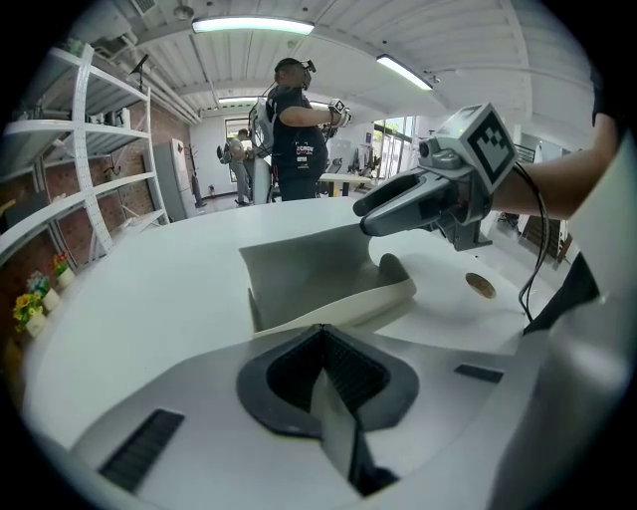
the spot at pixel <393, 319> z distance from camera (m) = 0.15
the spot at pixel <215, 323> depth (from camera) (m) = 0.13
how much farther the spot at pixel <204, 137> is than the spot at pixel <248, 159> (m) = 1.16
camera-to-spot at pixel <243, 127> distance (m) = 3.65
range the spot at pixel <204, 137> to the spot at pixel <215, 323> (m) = 5.70
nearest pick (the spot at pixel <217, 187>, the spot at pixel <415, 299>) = spot at pixel <415, 299>
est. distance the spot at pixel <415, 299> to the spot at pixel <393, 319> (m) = 0.05
